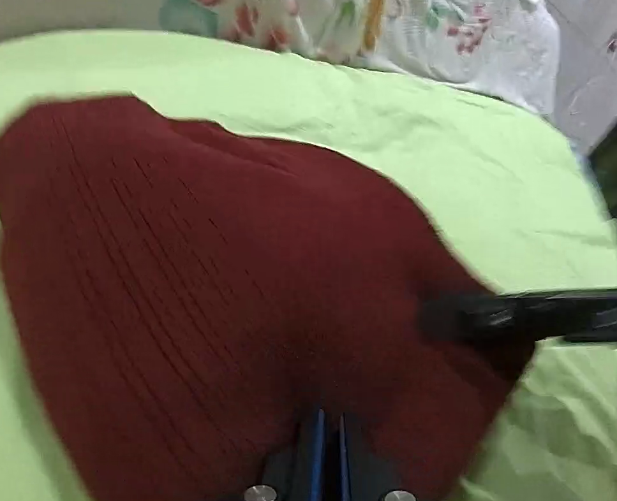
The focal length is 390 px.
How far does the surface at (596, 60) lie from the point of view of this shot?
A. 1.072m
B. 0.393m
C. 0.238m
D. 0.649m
A

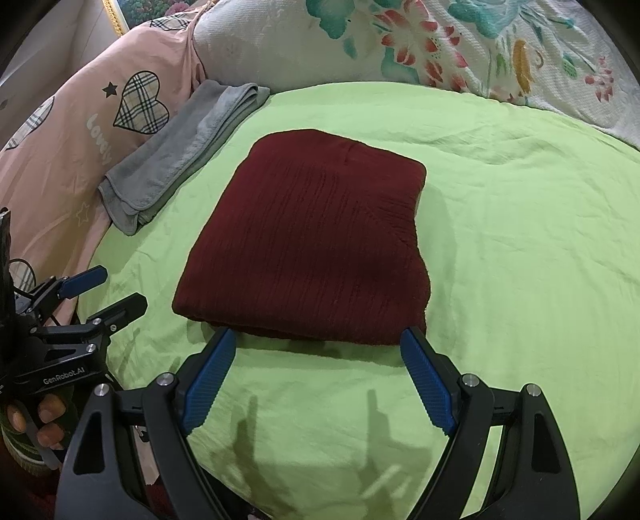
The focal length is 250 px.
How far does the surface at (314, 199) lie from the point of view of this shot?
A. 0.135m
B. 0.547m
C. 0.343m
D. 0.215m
D

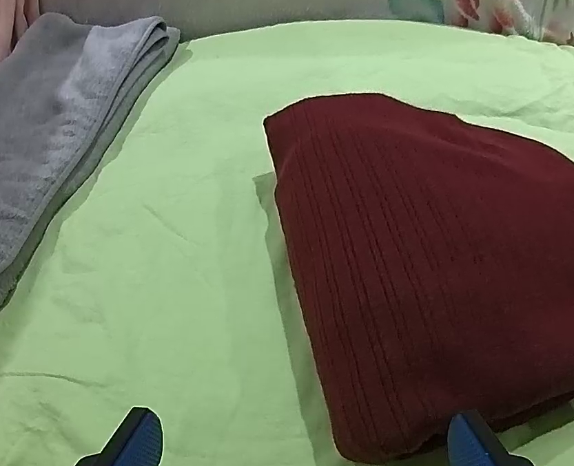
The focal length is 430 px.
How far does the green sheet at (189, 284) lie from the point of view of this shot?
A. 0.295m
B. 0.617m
A

